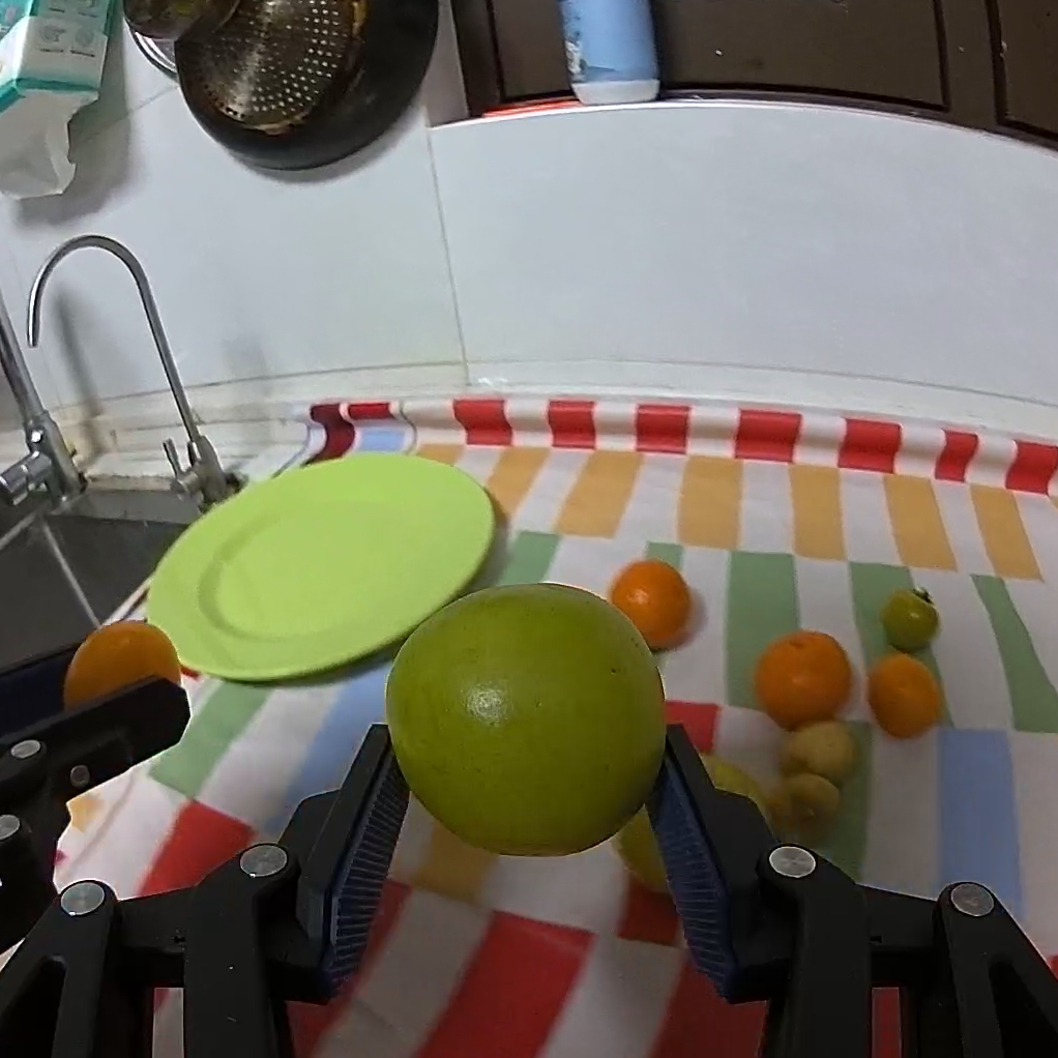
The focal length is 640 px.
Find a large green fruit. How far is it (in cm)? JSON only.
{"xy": [525, 731], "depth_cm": 9.1}
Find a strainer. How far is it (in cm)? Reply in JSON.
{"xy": [300, 53], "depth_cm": 30.4}
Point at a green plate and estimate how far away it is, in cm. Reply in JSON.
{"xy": [321, 581], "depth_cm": 36.5}
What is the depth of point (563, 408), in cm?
44.7
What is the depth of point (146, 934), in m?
0.06
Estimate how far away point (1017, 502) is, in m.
0.35
